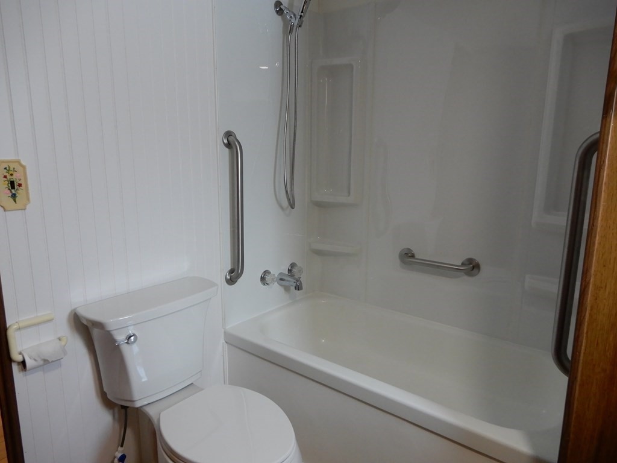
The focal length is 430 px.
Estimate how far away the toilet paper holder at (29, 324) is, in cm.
133.0
